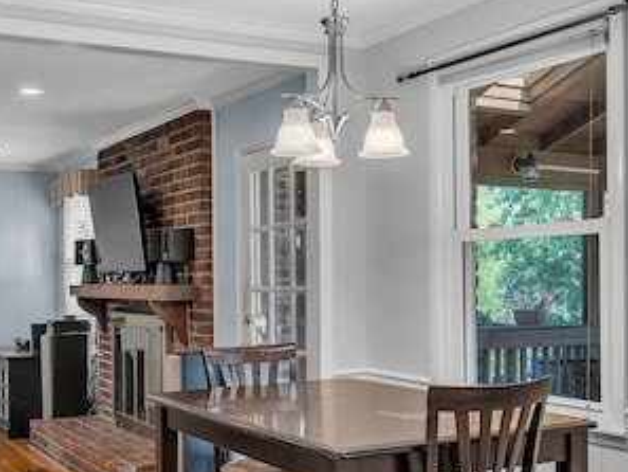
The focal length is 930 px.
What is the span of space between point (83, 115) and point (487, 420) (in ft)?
14.7

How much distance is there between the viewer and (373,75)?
4138mm

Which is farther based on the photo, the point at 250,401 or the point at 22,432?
the point at 22,432

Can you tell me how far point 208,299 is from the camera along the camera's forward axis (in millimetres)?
5526

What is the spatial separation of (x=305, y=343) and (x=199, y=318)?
1.14 m

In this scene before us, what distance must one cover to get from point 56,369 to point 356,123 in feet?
13.6

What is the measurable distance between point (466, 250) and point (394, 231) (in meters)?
0.39

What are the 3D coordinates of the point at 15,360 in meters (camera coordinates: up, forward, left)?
(-0.99, 7.27, 2.38)

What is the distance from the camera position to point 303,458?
2328mm

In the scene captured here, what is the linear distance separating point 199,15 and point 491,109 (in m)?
1.21

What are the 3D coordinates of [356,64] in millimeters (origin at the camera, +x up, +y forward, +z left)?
(755, 4194, -185)

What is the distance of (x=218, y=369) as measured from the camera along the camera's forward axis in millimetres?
3556

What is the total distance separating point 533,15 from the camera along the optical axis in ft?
10.7

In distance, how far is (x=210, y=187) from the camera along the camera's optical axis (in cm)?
560

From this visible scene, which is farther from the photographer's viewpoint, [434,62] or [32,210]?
[32,210]

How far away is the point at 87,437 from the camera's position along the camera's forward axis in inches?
249

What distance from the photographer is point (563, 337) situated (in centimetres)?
323

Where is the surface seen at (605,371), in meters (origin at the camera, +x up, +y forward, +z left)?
(-0.43, 2.95, -0.92)

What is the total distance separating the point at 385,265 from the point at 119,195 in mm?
2908

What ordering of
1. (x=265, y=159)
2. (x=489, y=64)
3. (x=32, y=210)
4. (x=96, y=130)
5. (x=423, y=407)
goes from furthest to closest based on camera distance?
(x=32, y=210)
(x=96, y=130)
(x=265, y=159)
(x=489, y=64)
(x=423, y=407)

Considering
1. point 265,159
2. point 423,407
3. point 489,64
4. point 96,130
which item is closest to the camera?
point 423,407

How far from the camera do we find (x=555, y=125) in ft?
10.8

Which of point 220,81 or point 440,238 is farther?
point 220,81
